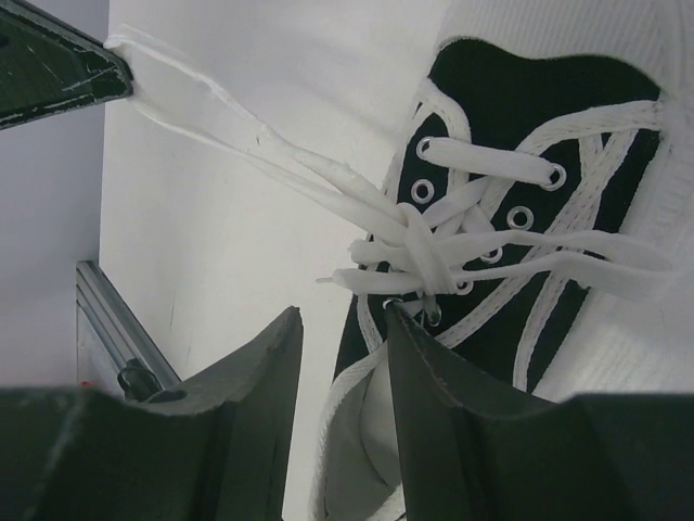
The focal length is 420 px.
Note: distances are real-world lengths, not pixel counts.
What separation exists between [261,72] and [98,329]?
0.474 m

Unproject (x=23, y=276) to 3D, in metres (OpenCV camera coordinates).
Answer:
(-0.458, 0.014, 0.590)

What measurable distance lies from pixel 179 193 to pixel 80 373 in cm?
50.9

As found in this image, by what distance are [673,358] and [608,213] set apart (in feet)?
0.218

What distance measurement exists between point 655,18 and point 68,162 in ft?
2.088

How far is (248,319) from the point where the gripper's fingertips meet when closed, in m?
0.199

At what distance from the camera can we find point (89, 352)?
0.644 metres

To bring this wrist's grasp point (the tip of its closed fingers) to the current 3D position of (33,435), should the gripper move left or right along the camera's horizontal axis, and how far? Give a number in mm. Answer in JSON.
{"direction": "left", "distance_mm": 22}

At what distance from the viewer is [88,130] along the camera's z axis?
21.69 inches

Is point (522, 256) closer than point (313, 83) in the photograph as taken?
Yes

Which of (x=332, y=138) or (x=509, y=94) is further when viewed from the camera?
(x=332, y=138)

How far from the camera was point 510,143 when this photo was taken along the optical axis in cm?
13.6

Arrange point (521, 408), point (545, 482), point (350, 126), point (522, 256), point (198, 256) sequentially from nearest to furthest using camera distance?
point (545, 482)
point (521, 408)
point (522, 256)
point (350, 126)
point (198, 256)

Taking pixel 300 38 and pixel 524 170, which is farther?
pixel 300 38

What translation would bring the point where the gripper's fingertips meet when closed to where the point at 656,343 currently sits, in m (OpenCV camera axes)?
(0.113, 0.010, 0.002)

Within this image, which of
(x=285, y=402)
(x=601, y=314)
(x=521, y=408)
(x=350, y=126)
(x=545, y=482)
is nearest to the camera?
(x=545, y=482)

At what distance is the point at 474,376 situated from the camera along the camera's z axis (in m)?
0.085

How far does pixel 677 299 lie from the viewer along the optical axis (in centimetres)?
14.6

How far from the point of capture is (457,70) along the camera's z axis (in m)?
0.147

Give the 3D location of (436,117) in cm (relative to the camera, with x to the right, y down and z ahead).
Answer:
(3.1, -5.2, 14.8)

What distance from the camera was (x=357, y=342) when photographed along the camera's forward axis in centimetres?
15.3

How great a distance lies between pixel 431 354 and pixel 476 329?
0.046 metres

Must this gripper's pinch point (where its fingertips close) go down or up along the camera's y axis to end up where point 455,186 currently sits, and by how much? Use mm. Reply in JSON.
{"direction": "up", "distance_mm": 44}

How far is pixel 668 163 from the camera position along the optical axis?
11.9cm

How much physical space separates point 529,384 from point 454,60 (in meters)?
0.115

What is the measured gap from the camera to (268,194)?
29.4 centimetres

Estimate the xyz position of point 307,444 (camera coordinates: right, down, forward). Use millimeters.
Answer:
(-29, 128, 302)
